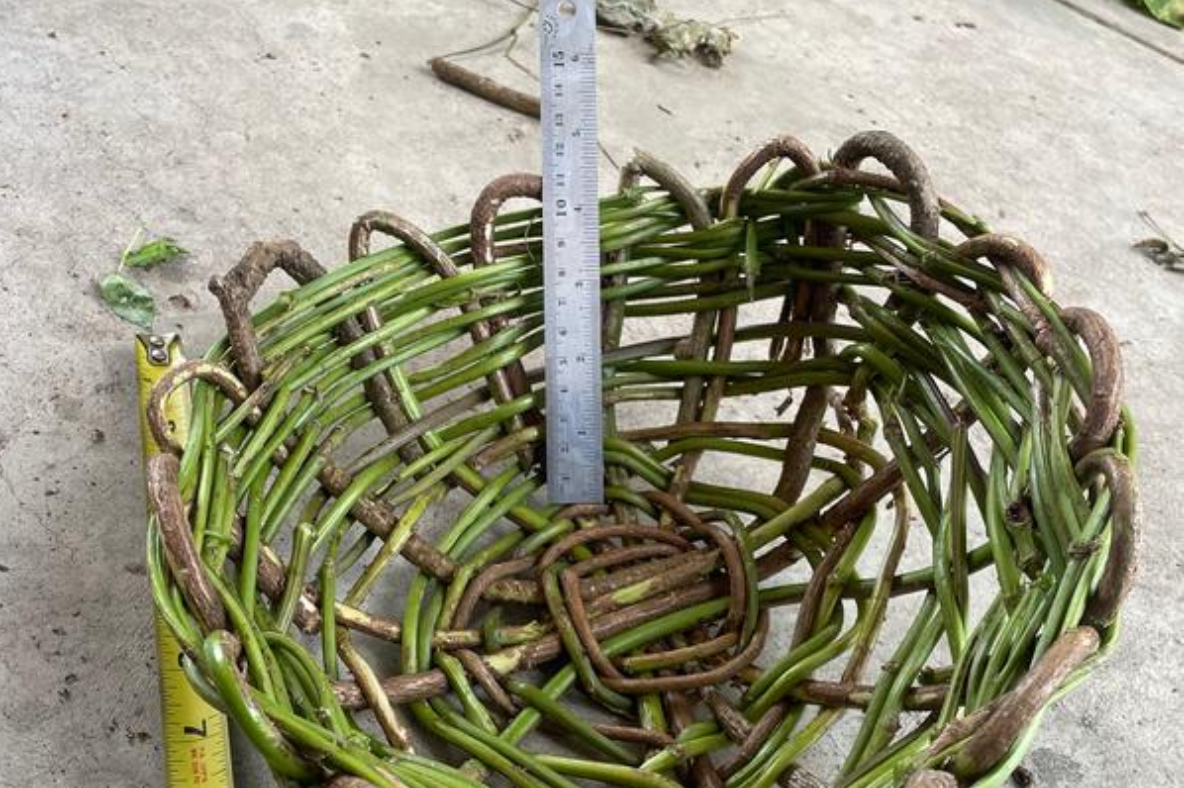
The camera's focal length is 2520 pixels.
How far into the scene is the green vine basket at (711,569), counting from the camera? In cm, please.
84.1 cm.
